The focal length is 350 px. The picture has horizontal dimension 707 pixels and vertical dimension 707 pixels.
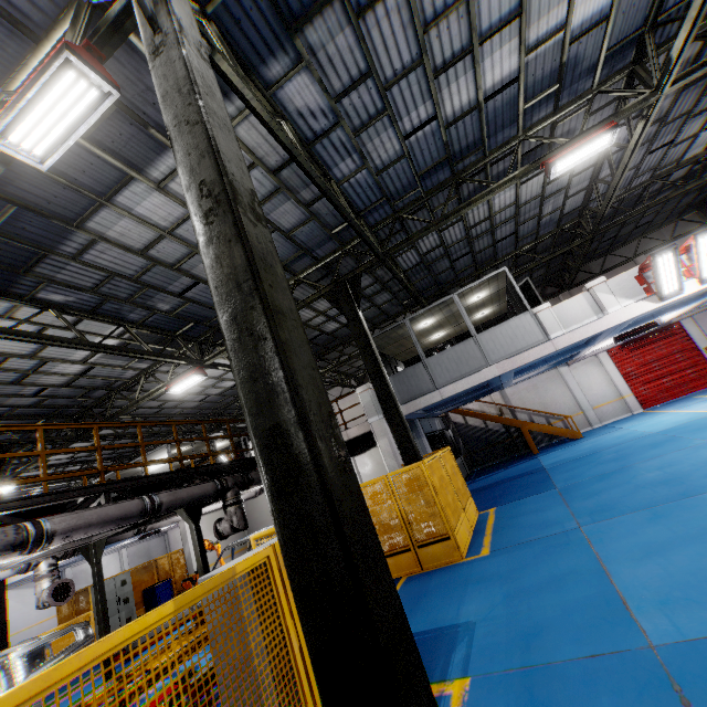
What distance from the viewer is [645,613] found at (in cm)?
400

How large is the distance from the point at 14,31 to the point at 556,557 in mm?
11252

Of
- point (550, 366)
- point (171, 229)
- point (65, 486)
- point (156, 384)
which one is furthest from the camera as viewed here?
point (65, 486)

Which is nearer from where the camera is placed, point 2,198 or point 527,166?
point 2,198

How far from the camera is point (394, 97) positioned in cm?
734

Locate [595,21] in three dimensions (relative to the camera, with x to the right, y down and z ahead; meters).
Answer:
(5.07, -6.94, 7.39)

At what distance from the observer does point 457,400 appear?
15828mm

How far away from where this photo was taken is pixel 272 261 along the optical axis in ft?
8.79

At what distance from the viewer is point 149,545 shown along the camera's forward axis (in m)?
30.8

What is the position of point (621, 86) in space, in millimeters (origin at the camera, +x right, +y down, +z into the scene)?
(7099, -7069, 9367)

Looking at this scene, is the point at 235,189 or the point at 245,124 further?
the point at 245,124

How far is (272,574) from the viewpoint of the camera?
9.87ft

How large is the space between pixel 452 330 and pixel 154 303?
12.9 metres

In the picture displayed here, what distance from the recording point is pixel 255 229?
2676mm

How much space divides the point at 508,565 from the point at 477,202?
875 centimetres

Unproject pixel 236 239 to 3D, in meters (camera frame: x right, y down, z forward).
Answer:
(-0.83, -0.81, 2.50)

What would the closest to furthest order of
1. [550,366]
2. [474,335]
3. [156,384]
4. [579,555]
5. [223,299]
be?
[223,299]
[579,555]
[474,335]
[156,384]
[550,366]

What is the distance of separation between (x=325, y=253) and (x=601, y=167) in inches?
399

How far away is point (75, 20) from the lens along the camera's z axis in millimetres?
4430

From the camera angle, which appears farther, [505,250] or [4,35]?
[505,250]

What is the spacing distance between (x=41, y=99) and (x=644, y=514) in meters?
11.1

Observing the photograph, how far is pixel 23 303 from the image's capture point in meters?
8.58

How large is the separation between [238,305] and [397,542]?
8037 millimetres
